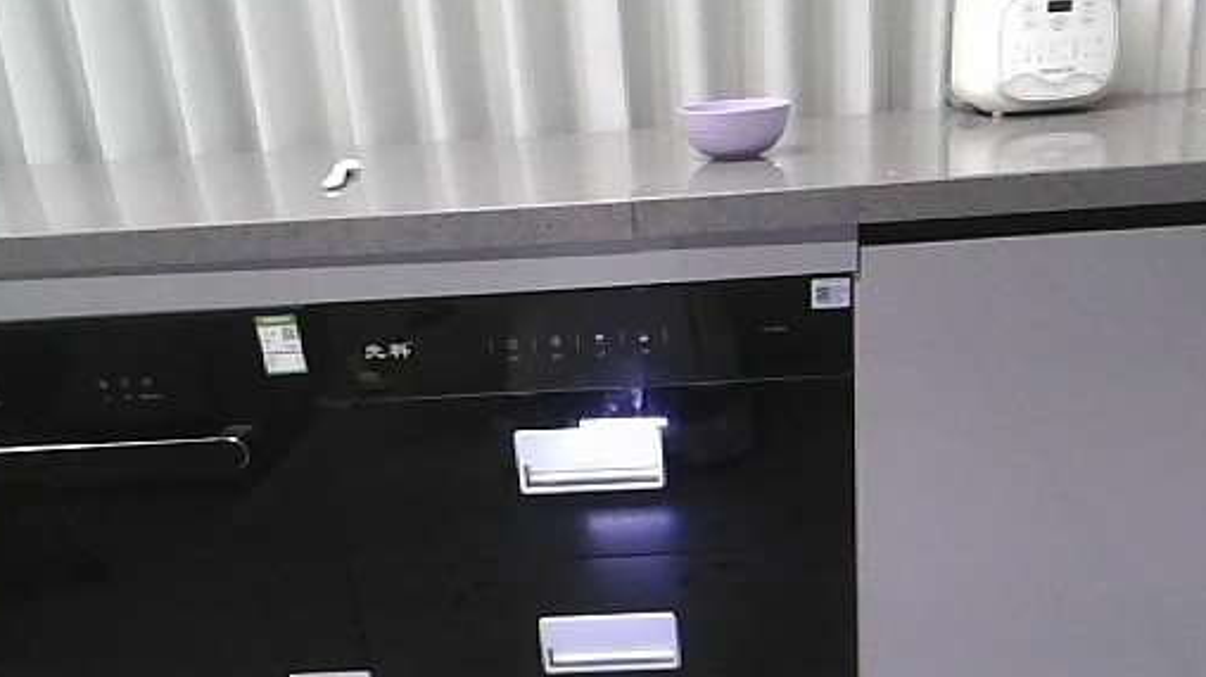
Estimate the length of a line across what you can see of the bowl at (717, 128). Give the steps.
Actual span ~ 11.6 cm
Edges: (682, 128), (784, 128)
Span in the image = 784 - 682 = 102 px
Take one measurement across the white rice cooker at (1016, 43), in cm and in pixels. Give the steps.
Actual span ~ 21.0 cm
Edges: (950, 43), (1116, 43)
Span in the image = 1116 - 950 = 166 px
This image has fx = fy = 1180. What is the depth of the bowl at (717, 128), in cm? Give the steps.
Depth = focal length * actual span / span in the image = 1180 * 11.6 / 102 = 134.2 cm
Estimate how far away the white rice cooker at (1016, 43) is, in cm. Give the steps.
Depth = focal length * actual span / span in the image = 1180 * 21.0 / 166 = 149.3 cm
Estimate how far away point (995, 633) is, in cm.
136.8
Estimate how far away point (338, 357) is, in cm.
126.1
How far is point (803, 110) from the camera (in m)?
1.746
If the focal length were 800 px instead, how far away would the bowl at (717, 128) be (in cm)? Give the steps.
Depth = focal length * actual span / span in the image = 800 * 11.6 / 102 = 91.0 cm
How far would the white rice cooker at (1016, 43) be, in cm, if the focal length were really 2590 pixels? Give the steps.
Depth = focal length * actual span / span in the image = 2590 * 21.0 / 166 = 327.7 cm
